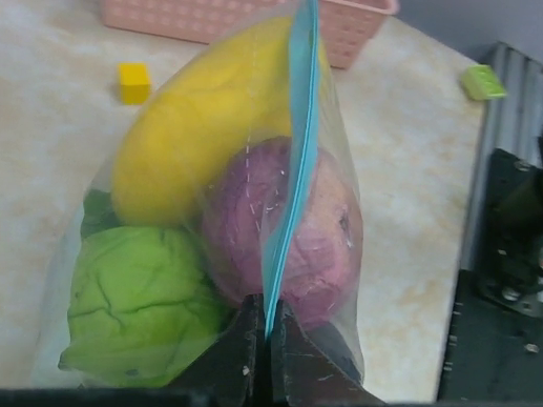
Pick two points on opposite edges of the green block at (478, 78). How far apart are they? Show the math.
Actual size: about 4.6 cm
Edge pixels: (473, 67), (489, 99)
Apparent size = sqrt((489 - 473)^2 + (99 - 67)^2) = 36 px
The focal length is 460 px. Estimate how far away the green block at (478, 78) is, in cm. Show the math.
Depth = focal length * actual size / apparent size = 460 * 4.6 / 36 = 58.8 cm
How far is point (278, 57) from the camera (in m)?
0.177
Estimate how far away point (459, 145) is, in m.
0.524
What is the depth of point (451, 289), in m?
0.431
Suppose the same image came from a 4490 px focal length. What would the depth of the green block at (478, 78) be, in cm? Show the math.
Depth = focal length * actual size / apparent size = 4490 * 4.6 / 36 = 573.7 cm
